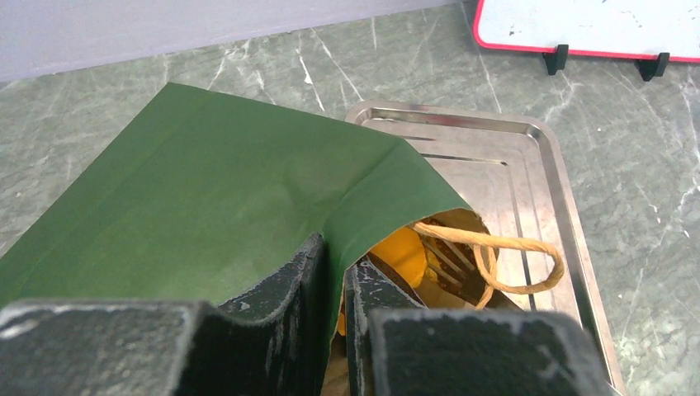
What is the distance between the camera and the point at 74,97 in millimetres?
397

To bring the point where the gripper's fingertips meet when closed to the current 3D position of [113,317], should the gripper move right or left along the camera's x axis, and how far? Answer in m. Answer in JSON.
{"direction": "left", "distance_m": 0.017}

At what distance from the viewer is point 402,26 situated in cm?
50.4

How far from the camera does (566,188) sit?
0.40 meters

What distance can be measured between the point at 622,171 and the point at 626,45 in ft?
0.61

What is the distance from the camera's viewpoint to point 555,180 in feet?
1.32

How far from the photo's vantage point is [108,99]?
1.315 ft

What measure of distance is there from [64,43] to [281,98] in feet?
0.80

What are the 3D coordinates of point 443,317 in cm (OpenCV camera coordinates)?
(0.9, 1.1, 3.4)

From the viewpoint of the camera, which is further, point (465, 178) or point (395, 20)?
point (395, 20)

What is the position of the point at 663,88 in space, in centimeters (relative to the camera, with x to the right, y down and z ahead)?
(44.9, -15.9, 50.3)

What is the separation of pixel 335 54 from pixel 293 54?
55mm

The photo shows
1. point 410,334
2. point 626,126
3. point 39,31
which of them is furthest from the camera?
point 626,126

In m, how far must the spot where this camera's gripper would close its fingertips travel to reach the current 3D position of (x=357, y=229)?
0.02

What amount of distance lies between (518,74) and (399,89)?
0.17 m

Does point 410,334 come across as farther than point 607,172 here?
No

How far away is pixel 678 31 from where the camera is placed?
0.48 metres

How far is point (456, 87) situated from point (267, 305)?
44.9cm

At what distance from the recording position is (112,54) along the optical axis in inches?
16.57

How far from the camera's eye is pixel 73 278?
0.692 feet

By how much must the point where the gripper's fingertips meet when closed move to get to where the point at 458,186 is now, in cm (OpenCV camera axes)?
(12.8, -3.3, 24.7)

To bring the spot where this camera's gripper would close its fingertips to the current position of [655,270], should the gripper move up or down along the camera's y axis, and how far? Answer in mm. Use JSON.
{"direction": "down", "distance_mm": 57}

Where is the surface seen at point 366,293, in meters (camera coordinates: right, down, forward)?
(0.004, 0.022, 0.086)

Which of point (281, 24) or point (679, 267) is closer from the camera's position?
point (679, 267)

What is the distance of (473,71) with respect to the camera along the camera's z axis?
0.48 m

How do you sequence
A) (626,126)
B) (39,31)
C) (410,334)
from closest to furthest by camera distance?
(410,334)
(39,31)
(626,126)

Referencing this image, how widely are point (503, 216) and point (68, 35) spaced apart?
0.52 meters
